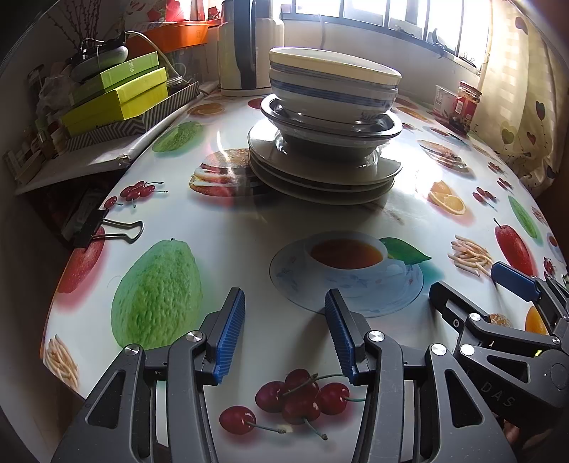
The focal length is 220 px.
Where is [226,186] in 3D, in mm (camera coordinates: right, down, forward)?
(-52, -49, 193)

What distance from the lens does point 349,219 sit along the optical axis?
0.169 metres

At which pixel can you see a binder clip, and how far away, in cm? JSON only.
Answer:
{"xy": [103, 228], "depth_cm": 16.3}

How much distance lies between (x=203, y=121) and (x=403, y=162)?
294 millimetres

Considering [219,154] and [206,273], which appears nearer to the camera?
[206,273]

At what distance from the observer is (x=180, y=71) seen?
39.7 centimetres

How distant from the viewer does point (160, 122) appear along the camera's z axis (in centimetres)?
32.5

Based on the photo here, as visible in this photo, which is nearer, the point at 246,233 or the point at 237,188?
the point at 246,233

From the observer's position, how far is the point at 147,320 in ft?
0.382

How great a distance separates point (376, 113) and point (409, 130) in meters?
0.244

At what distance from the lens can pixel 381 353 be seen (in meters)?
0.064

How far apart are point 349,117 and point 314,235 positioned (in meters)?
0.092

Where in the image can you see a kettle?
(245,46)

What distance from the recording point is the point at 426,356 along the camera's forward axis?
0.202ft

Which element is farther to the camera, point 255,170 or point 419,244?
point 255,170

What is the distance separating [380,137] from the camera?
0.138 metres

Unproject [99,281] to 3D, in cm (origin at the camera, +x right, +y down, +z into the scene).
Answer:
(-15.0, 3.5, 12.9)

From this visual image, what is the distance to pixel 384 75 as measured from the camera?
0.343ft

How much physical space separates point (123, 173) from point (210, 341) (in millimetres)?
268

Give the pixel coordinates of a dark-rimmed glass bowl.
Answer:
(331, 132)
